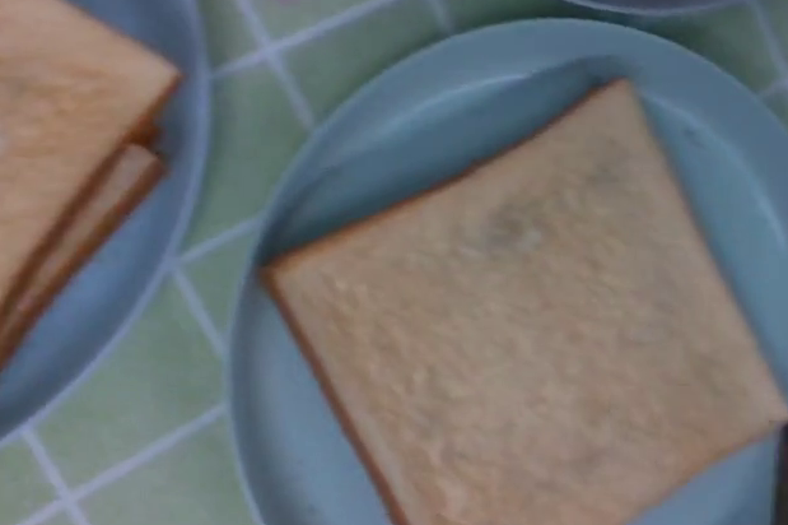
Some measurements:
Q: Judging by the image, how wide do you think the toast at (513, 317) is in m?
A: 0.114
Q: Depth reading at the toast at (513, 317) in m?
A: 0.308
